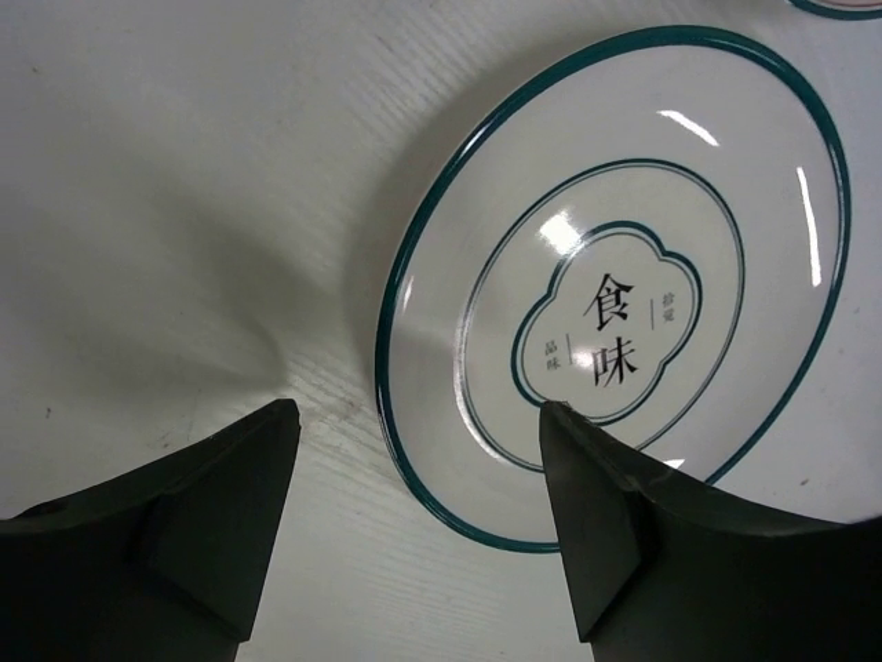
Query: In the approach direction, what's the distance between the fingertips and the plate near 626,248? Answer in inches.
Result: 2.1 inches
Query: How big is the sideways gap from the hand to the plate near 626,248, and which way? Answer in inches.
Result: right: 2.6 inches
